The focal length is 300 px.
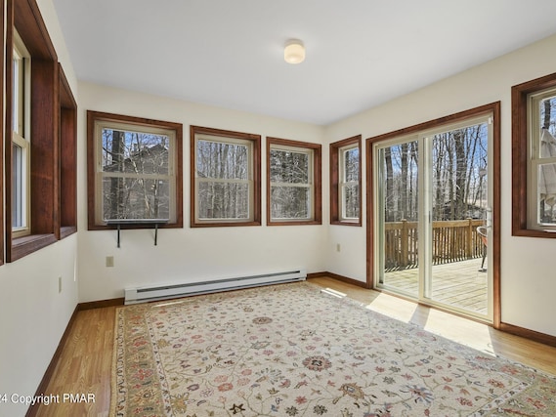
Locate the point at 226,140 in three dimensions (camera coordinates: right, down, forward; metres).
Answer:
(-0.72, -0.95, 4.20)

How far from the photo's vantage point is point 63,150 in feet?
9.97

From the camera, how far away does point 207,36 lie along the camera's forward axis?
7.89 ft

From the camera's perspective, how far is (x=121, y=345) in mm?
2397

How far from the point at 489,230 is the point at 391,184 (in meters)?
1.31

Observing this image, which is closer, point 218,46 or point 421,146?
point 218,46

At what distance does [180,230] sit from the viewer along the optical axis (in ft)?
12.3

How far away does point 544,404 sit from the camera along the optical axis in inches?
63.6

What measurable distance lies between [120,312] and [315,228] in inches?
112

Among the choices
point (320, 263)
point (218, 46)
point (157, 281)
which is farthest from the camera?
point (320, 263)

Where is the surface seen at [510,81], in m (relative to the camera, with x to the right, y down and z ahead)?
(2.04, -1.11, 2.59)

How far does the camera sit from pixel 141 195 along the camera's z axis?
3.64 meters

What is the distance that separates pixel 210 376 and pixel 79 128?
2.86m

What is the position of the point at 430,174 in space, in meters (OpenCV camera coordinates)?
(1.74, -0.39, 3.39)

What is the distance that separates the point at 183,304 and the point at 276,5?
3003mm

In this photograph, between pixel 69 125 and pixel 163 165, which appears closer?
pixel 69 125

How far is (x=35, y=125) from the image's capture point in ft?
7.01

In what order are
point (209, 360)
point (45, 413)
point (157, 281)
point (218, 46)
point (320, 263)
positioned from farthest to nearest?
point (320, 263)
point (157, 281)
point (218, 46)
point (209, 360)
point (45, 413)

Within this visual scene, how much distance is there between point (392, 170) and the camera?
3867mm

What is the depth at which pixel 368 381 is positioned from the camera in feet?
6.07

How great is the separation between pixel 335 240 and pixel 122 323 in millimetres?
3048

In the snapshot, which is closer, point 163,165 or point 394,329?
point 394,329

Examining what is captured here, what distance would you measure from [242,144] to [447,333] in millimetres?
3320
